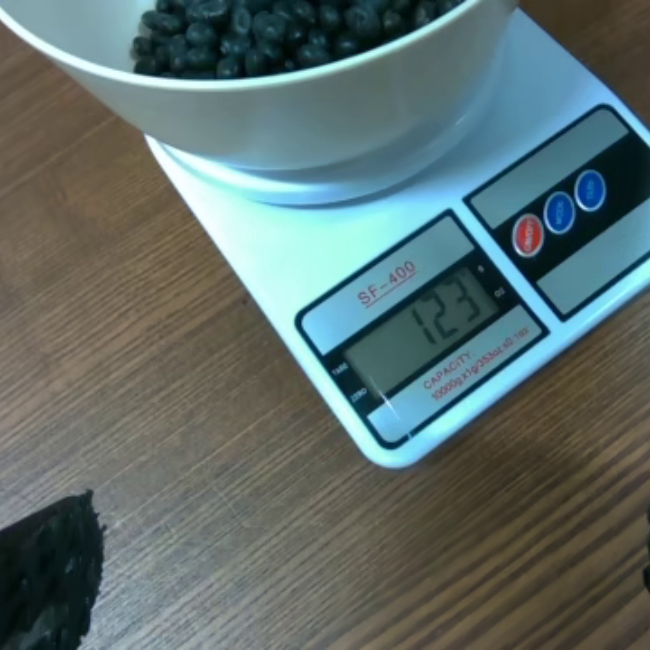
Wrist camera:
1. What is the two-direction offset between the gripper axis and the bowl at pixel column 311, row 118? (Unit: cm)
left by 1.9, then up by 5.5
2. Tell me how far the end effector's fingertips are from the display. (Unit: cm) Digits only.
11.3
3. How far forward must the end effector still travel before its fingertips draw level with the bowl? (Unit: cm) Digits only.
8.3
